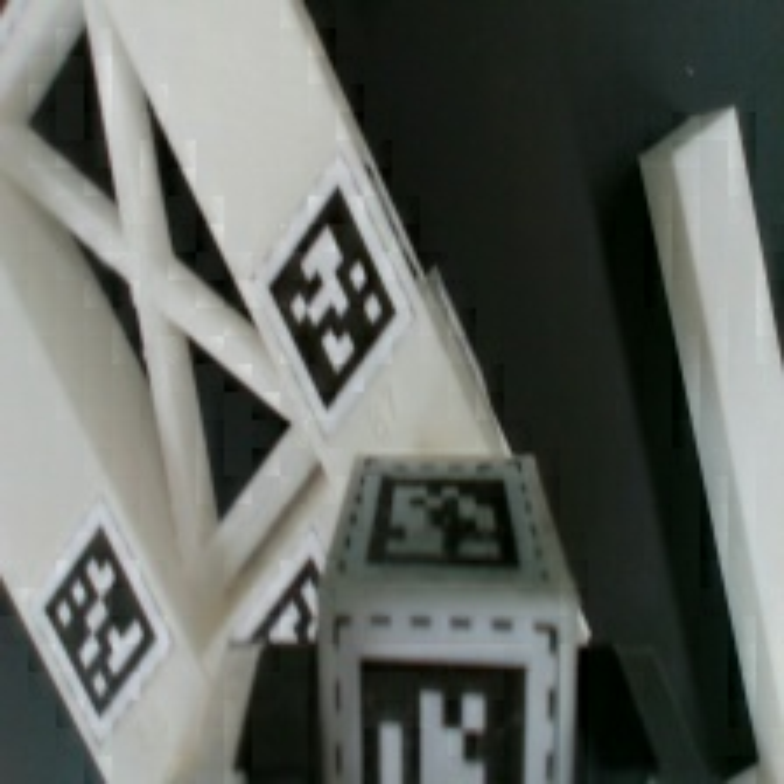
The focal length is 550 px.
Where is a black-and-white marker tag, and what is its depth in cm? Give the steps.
Pixel: (106, 635)
Endpoints: (54, 644), (148, 597)
Size in pixels = √((148 − 54)² + (644 − 597)²) = 105 px
Physical size ≈ 2.4 cm
Distance from the camera = focal length × physical size / size in pixels = 550 × 2.4 / 105 = 12.6 cm
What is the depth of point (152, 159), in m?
0.137
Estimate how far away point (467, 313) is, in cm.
21.6
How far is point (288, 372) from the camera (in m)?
0.124
